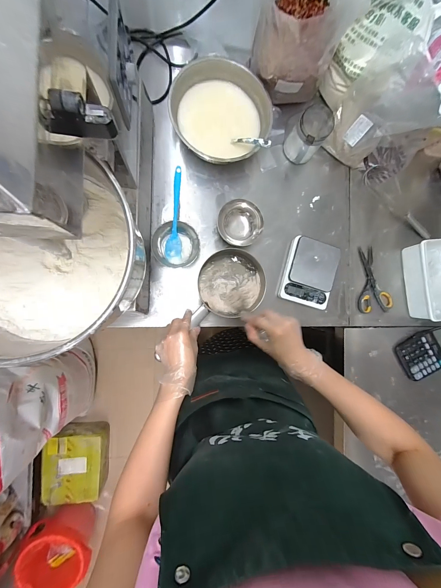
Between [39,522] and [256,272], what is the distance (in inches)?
64.22

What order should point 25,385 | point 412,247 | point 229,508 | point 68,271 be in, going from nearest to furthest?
1. point 229,508
2. point 68,271
3. point 412,247
4. point 25,385

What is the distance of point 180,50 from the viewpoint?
59.4 centimetres

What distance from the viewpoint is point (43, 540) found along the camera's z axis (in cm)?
107.5

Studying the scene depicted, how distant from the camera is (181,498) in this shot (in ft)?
0.829

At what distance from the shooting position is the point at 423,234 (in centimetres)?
68.7

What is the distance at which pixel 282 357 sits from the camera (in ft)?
1.419

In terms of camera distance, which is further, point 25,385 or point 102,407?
point 102,407

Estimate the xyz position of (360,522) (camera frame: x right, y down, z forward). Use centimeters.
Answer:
(12.2, 19.9, 20.7)

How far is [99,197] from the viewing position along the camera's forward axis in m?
0.412

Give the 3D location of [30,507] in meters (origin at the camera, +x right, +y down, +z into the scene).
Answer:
(-0.901, 1.009, 1.129)

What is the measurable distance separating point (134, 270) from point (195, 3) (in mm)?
644

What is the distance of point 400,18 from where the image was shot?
1.536 feet

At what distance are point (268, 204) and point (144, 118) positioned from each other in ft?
1.151

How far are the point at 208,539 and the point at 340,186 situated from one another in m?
0.779

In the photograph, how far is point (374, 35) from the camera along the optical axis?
497 mm

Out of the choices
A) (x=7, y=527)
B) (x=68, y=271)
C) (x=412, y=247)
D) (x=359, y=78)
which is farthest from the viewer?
(x=7, y=527)

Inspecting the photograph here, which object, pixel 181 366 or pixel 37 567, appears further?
pixel 37 567

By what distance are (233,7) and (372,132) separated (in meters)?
0.429

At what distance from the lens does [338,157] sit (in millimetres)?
650

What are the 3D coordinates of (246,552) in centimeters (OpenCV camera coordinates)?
(2.1, 20.6, 19.0)

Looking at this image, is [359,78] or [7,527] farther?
[7,527]

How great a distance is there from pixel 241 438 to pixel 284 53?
0.701 meters
